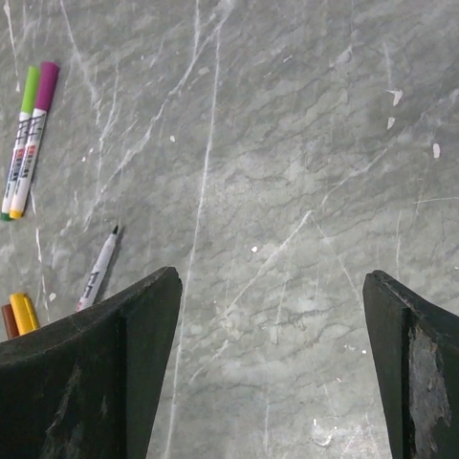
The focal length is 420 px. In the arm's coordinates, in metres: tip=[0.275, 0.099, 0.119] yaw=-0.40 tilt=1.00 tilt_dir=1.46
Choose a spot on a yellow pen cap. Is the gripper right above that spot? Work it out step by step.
Yellow pen cap: pixel (19, 300)
Where the gripper would land: (354, 270)
Error right in the picture ≈ -0.298 m
Error up in the picture ≈ -0.030 m
Picture right, in the arm's axes = (cos(yaw), sin(yaw)) = (cos(-0.40), sin(-0.40)) = (0.921, -0.389)
Picture up, in the arm's axes = (-sin(yaw), cos(yaw)) = (0.389, 0.921)
Move = error right × picture right + error up × picture up = -0.298 × (0.921, -0.389) + (-0.030) × (0.389, 0.921) = (-0.286, 0.088) m
Target = tip + move = (0.275, 0.099) + (-0.286, 0.088) = (-0.011, 0.187) m
Distance to move = √((-0.286)² + 0.088²) = 0.299 m
Lined up (within 0.02 m)? 0.299 ≥ 0.02, so no
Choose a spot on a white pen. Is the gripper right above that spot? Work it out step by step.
White pen: pixel (101, 267)
Where the gripper would land: (354, 270)
Error right in the picture ≈ -0.201 m
Error up in the picture ≈ 0.001 m
Picture right, in the arm's axes = (cos(yaw), sin(yaw)) = (cos(-0.40), sin(-0.40)) = (0.921, -0.389)
Picture up, in the arm's axes = (-sin(yaw), cos(yaw)) = (0.389, 0.921)
Move = error right × picture right + error up × picture up = -0.201 × (0.921, -0.389) + 0.001 × (0.389, 0.921) = (-0.185, 0.079) m
Target = tip + move = (0.275, 0.099) + (-0.185, 0.079) = (0.090, 0.178) m
Distance to move = √((-0.185)² + 0.079²) = 0.201 m
Lined up (within 0.02 m)? 0.201 ≥ 0.02, so no
